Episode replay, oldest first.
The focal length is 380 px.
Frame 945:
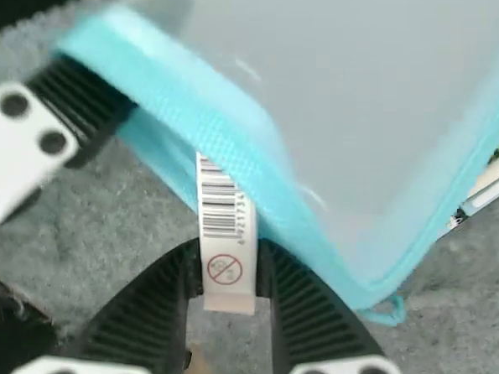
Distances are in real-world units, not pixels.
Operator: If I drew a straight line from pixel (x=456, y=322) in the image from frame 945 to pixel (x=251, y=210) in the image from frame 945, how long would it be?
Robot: Approx. 23.1cm
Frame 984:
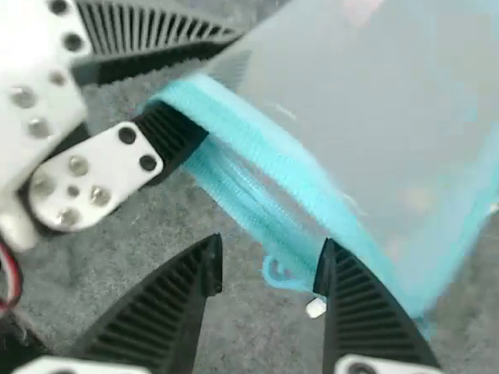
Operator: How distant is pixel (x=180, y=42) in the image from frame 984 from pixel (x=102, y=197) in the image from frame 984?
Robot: Approx. 7.6cm
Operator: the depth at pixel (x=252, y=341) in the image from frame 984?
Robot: Approx. 28.1cm
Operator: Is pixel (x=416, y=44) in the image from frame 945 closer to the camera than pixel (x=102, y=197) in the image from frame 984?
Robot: No
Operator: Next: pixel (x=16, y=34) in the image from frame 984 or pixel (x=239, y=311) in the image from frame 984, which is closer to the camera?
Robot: Pixel (x=16, y=34) in the image from frame 984
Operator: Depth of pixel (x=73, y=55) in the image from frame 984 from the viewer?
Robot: Approx. 12.9cm
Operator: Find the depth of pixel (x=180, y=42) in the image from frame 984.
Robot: Approx. 16.1cm
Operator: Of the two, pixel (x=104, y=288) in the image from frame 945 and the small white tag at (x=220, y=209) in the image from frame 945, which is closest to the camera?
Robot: The small white tag at (x=220, y=209) in the image from frame 945
